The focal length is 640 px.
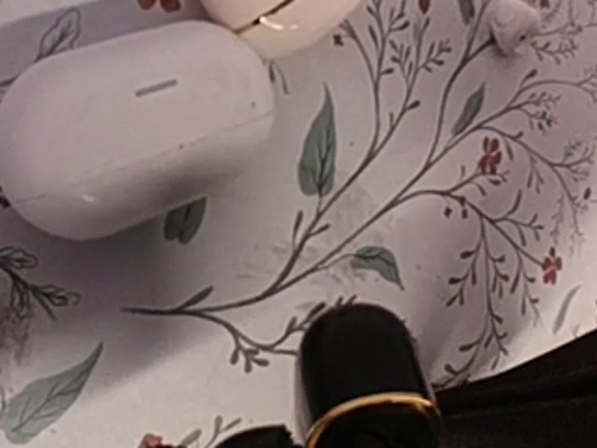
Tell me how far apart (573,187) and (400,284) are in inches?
5.12

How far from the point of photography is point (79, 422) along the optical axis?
14.4 cm

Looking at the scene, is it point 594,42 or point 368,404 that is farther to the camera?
point 594,42

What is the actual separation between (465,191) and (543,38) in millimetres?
92

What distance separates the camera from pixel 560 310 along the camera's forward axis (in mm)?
289

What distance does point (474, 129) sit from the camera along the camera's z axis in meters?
0.232

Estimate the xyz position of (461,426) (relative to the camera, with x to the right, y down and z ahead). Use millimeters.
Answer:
(52, 64, 192)

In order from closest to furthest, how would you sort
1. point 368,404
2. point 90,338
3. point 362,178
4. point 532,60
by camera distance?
point 368,404 → point 90,338 → point 362,178 → point 532,60

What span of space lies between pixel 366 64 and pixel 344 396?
0.125 meters

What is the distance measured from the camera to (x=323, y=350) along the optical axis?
10.4 centimetres

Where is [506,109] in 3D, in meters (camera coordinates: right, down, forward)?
(0.085, -0.044, 0.245)

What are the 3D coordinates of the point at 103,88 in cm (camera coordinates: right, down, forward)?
(-3.8, -2.6, 11.7)

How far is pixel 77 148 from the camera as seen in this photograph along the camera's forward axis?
115 millimetres

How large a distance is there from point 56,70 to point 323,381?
7.7cm

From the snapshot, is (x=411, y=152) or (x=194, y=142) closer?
(x=194, y=142)

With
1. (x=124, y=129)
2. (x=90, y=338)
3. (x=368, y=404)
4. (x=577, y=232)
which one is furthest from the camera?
(x=577, y=232)

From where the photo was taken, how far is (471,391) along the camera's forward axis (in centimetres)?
19.9

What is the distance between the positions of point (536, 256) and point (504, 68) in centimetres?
8.3

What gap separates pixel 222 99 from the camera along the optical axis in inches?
5.26

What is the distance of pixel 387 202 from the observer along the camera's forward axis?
0.203 meters

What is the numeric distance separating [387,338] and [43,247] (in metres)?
0.079

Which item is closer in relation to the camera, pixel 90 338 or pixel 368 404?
pixel 368 404

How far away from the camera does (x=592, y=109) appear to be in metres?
0.299
